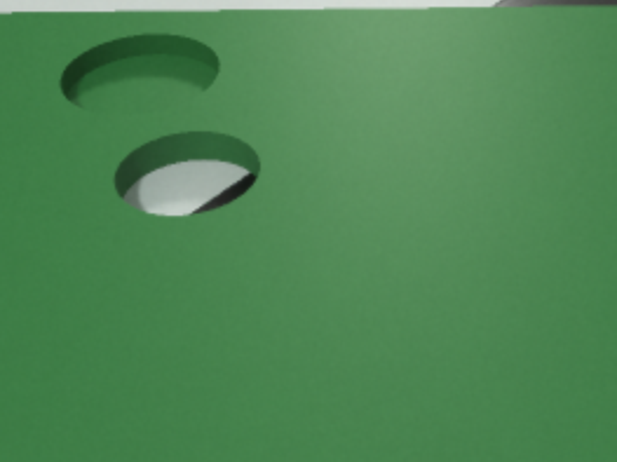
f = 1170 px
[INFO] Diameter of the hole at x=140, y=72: 4.2 cm
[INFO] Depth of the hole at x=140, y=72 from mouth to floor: 0.6 cm
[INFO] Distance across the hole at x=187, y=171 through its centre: 3.4 cm
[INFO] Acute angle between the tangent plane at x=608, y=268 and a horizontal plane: 0°
